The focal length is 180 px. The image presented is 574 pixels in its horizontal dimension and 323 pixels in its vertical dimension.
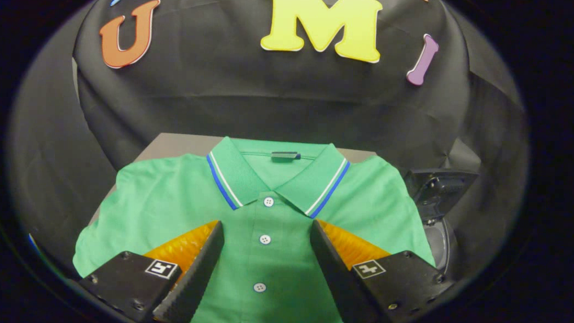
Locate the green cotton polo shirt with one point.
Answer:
(265, 214)

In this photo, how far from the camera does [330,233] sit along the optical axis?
0.126m

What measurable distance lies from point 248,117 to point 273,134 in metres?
0.122

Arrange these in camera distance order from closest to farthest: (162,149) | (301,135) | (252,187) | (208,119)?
(252,187) < (162,149) < (208,119) < (301,135)

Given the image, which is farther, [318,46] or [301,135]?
[301,135]

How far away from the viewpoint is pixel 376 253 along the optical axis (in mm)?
88

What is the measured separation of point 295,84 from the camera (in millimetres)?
498

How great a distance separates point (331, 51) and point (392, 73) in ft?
0.862

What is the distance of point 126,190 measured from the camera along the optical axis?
0.471 feet

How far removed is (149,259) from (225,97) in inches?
21.73

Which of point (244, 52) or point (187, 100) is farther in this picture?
point (187, 100)

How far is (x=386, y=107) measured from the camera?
0.603 m

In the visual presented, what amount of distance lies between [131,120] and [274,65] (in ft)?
2.050

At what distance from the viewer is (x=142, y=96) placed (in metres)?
0.437

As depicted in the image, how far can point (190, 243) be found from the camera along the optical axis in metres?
0.096

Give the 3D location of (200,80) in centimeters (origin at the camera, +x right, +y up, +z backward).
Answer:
(-26.3, 28.9, -44.8)

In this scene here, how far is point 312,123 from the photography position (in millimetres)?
634

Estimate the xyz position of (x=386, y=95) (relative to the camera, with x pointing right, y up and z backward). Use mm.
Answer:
(392, 284, -558)
